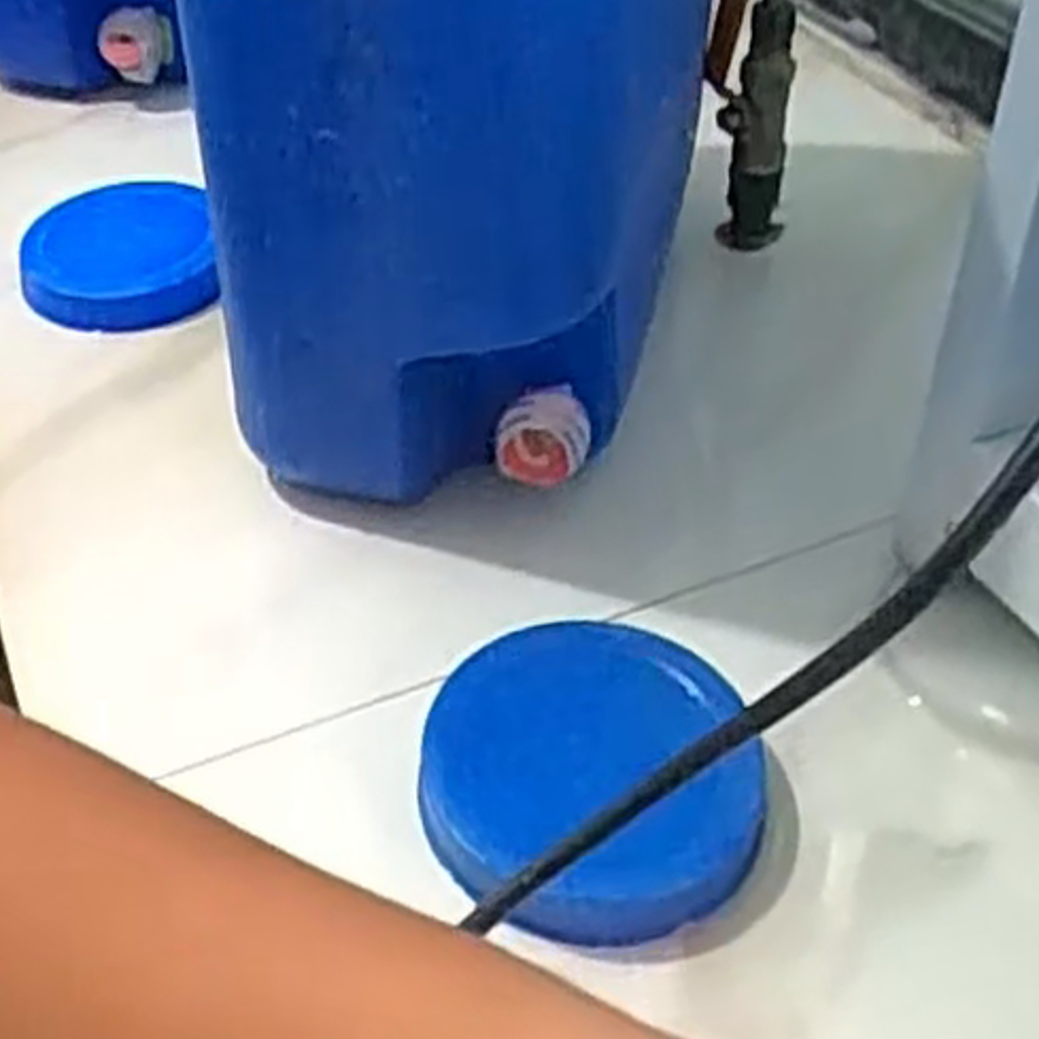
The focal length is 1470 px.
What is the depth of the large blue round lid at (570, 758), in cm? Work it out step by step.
Edge pixels: (416, 787), (767, 787)
True size ≈ 12.4 cm
Size in the image = 767 - 416 = 351 px
Distance from the camera = focal length * true size / size in the image = 1470 * 12.4 / 351 = 51.9 cm
